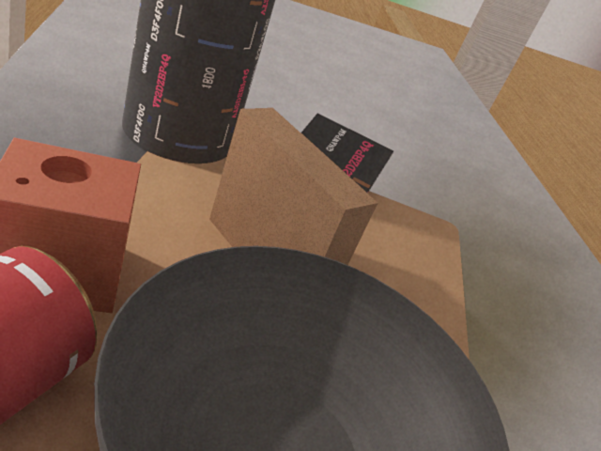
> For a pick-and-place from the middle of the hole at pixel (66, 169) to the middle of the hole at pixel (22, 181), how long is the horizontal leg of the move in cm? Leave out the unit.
2.9
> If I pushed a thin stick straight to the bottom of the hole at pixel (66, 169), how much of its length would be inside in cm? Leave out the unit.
1.2
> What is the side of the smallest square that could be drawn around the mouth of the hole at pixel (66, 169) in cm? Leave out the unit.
2.9
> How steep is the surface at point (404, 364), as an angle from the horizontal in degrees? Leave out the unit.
50
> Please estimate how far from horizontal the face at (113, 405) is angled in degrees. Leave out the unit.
55
